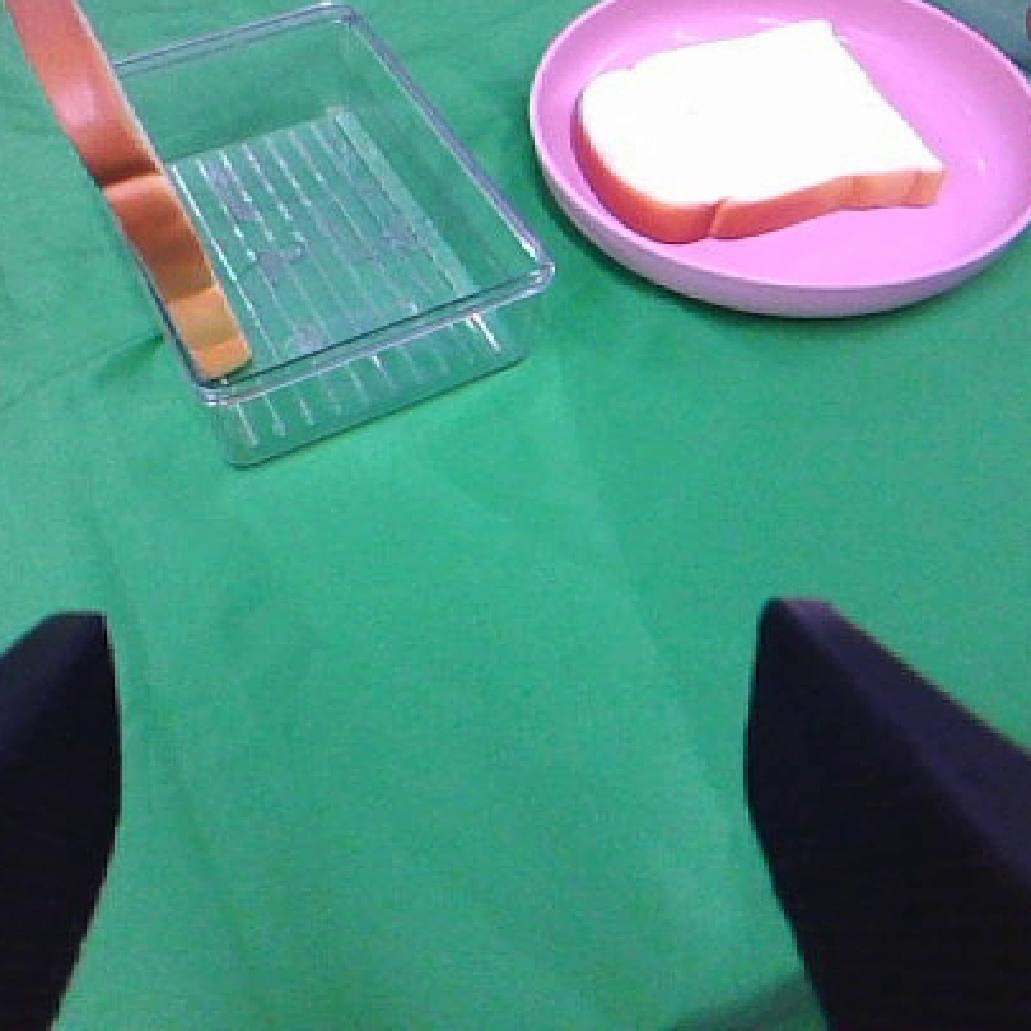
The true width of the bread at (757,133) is 13.4 centimetres.
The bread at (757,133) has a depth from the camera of 52.0 centimetres.
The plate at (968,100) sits 54.6 centimetres from the camera.
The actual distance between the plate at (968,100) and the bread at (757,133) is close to 10.3 centimetres.
